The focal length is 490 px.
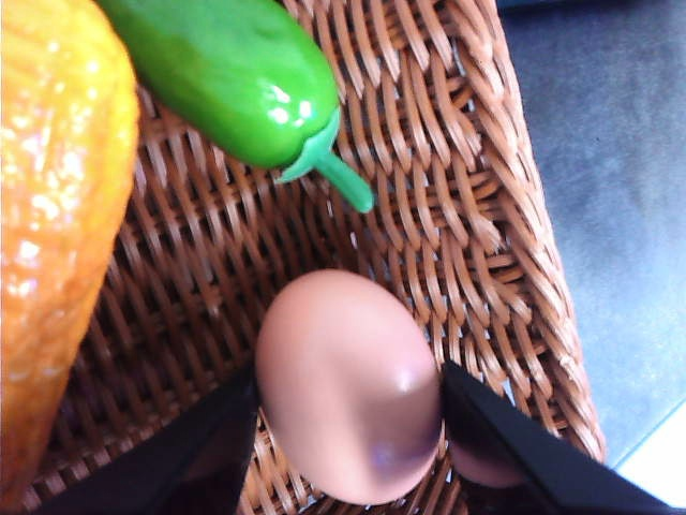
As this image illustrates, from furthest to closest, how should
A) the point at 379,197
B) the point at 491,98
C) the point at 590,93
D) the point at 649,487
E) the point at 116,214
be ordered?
1. the point at 649,487
2. the point at 590,93
3. the point at 379,197
4. the point at 491,98
5. the point at 116,214

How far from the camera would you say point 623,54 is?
238 millimetres

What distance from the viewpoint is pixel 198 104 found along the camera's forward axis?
100 mm

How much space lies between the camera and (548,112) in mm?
211

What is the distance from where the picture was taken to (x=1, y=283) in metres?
0.069

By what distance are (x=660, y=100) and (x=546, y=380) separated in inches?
8.10

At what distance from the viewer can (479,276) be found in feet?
0.406

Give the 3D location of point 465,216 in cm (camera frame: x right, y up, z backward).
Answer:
(2.7, 1.0, -12.0)

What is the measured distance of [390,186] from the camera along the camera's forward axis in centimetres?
12.9

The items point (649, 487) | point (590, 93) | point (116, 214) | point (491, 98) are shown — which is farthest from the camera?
point (649, 487)

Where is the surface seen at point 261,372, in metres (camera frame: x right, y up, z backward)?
(-0.022, -0.027, -0.112)

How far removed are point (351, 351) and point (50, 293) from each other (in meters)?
0.055

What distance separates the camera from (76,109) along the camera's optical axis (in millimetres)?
74

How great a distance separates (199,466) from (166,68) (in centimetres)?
7.5

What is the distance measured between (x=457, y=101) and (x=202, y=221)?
0.072m

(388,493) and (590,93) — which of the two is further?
(590,93)

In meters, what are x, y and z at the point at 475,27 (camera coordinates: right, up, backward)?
(0.025, 0.049, -0.105)

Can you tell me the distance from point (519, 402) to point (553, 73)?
0.150m

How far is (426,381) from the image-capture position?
0.108 metres

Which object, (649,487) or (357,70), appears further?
(649,487)

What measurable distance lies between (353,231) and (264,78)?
0.052 metres

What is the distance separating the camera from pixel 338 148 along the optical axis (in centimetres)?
12.9
